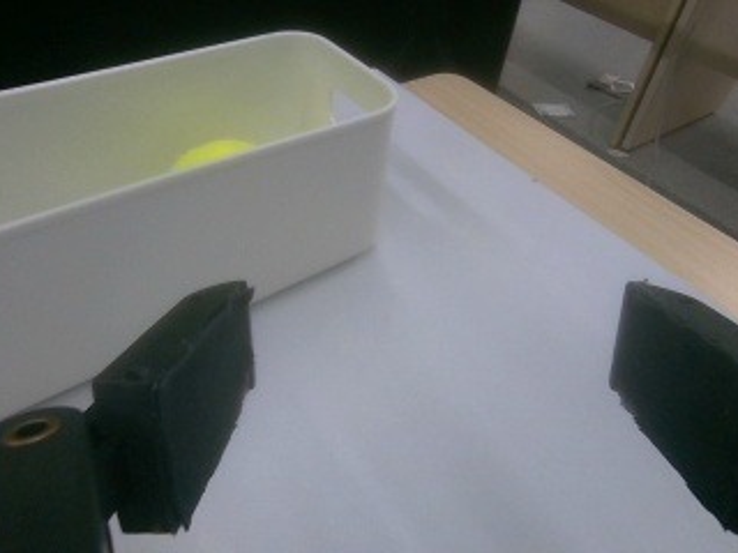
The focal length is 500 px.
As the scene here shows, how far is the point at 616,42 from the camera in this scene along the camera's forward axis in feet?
7.032

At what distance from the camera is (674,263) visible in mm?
329

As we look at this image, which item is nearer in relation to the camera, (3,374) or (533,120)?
(3,374)

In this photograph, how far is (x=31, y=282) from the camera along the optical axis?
18.1cm

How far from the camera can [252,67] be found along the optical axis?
0.273m

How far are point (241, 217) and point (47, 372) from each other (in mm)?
102

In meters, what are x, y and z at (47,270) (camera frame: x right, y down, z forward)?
(-0.114, -0.002, 0.181)

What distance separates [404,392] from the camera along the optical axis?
235 millimetres

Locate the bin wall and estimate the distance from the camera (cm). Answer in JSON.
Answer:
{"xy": [132, 252], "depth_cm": 19.8}

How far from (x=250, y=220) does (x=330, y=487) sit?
118mm

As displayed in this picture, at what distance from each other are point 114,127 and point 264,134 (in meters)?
0.083

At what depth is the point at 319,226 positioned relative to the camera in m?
0.251

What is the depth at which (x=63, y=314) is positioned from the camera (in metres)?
0.198

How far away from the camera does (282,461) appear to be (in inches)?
8.33

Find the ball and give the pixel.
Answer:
(211, 150)

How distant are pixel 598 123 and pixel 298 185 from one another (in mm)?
1726

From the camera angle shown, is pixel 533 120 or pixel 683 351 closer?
pixel 683 351

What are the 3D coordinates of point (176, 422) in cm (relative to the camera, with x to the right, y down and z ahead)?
(-2.4, 1.9, 6.5)
